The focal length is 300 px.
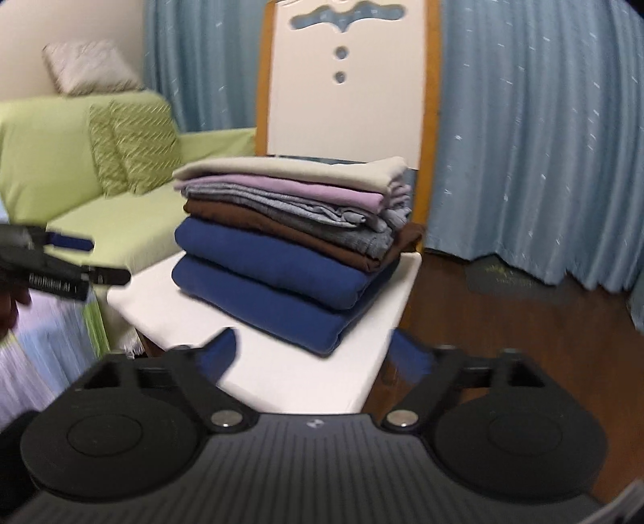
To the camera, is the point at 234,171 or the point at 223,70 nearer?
the point at 234,171

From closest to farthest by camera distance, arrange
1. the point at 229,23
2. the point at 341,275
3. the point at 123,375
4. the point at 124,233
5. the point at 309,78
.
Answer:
the point at 123,375 < the point at 341,275 < the point at 309,78 < the point at 124,233 < the point at 229,23

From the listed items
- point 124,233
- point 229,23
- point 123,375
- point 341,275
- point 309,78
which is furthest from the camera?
point 229,23

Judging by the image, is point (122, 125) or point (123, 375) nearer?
point (123, 375)

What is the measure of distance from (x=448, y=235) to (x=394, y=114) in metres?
0.992

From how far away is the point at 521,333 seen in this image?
0.859 metres

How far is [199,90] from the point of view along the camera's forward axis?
1.211 m

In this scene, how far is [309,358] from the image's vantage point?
223 millimetres

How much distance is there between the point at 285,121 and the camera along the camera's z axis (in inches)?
20.73

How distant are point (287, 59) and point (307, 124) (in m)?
0.143

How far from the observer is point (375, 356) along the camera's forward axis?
0.222m

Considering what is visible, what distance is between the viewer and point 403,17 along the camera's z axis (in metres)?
0.348

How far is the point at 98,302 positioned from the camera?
43.6cm

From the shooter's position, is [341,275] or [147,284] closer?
[341,275]

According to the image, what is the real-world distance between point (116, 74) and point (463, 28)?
145.0 centimetres

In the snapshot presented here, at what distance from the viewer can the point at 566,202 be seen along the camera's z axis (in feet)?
2.984

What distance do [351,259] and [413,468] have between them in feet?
0.601

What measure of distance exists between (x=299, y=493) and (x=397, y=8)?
0.565 metres

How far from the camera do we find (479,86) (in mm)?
945

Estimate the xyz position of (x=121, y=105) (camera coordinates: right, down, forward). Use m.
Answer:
(-0.668, -0.532, 0.783)

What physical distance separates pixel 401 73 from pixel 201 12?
1.329 m

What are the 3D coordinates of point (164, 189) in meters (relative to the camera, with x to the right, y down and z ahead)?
(-0.498, -0.233, 0.889)

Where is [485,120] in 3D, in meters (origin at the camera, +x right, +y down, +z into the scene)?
(0.702, -0.573, 1.002)
